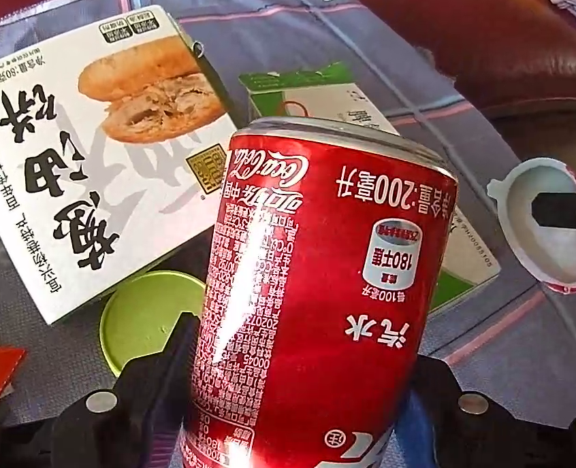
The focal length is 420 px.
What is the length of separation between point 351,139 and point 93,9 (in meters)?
0.343

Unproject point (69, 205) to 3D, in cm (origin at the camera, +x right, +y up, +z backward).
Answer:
(-7.1, 0.9, -12.3)

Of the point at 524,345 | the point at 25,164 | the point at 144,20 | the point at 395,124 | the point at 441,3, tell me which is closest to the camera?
the point at 25,164

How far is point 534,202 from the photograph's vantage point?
0.199 metres

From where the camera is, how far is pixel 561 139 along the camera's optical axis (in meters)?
0.913

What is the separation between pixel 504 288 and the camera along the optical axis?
217 mm

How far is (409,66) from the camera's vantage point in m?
0.326

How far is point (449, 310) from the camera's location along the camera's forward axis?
0.666 ft

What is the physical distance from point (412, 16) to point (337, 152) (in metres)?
0.591

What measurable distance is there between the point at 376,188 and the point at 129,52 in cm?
11.8

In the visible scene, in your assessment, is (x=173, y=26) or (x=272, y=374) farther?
(x=173, y=26)

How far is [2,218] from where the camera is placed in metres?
0.112

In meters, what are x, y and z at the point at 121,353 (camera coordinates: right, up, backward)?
(-0.067, -0.049, -0.155)

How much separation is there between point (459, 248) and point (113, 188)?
15.0cm

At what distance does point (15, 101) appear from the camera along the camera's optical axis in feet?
0.387

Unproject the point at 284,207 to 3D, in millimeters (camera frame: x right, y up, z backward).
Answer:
(-1, 5, -79)

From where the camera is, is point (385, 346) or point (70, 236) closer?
point (385, 346)

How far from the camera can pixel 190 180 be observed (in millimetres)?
144

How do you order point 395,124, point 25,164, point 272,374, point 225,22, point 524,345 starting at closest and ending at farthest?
point 272,374 < point 25,164 < point 524,345 < point 395,124 < point 225,22

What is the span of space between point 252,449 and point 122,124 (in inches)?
4.42

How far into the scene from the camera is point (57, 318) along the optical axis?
0.116 metres

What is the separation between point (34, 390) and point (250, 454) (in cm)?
11.9

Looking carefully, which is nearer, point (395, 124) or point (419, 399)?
point (419, 399)
